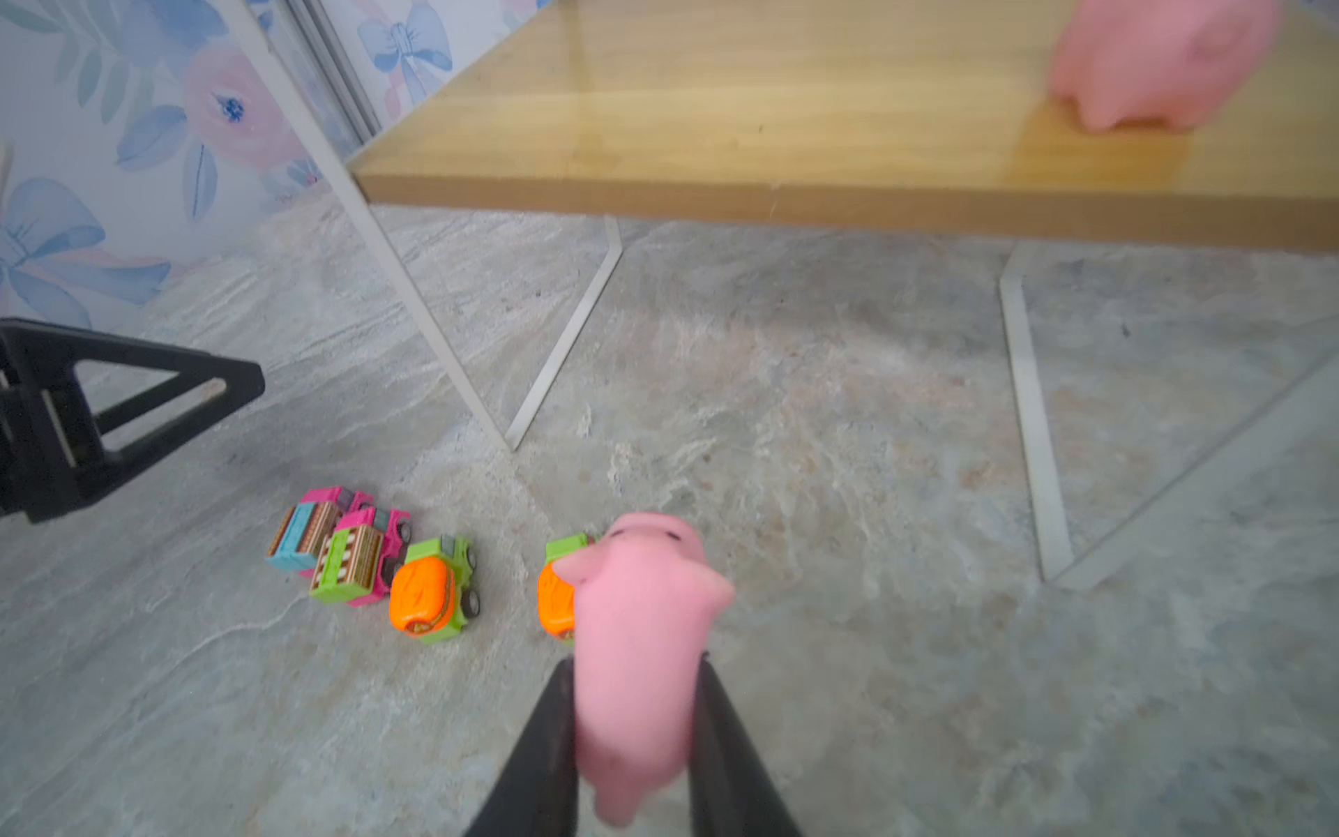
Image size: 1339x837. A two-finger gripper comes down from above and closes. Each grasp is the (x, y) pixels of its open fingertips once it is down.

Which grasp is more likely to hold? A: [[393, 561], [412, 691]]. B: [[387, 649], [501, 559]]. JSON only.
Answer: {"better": "B", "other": "slips"}

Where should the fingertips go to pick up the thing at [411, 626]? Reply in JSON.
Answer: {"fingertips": [[439, 670], [453, 528]]}

